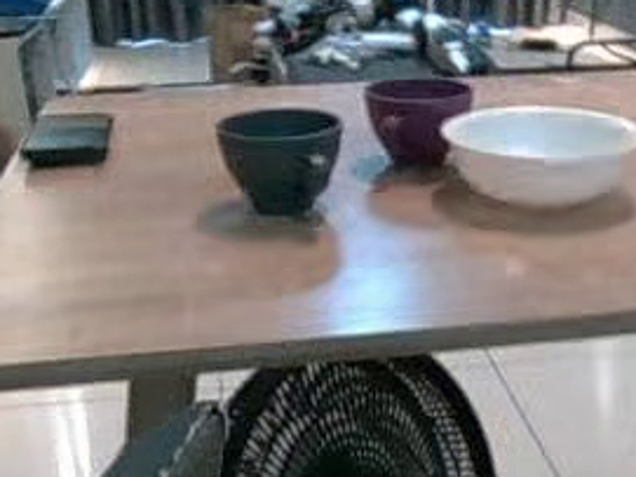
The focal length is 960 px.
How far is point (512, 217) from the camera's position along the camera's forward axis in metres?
0.730

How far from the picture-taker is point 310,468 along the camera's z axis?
2.583ft

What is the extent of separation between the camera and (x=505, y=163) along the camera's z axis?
72.4 centimetres

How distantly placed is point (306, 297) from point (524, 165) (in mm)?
222

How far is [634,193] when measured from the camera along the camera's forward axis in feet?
2.541

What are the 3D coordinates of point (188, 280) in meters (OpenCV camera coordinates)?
(-0.085, 0.029, 0.638)

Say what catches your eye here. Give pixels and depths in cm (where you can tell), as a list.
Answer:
- white bowl [540,151]
- dark blue bowl [280,160]: 70.2 cm
- purple bowl [418,118]: 82.6 cm

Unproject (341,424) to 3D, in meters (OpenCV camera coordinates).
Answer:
(0.020, 0.157, 0.799)

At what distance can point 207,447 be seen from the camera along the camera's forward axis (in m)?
0.109

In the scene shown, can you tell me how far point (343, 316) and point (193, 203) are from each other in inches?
10.23

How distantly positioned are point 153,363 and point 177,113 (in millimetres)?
605

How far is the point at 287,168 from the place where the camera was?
70.7 centimetres

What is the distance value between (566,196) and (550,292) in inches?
6.48

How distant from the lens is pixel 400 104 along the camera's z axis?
830 mm

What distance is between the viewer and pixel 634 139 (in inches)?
30.40
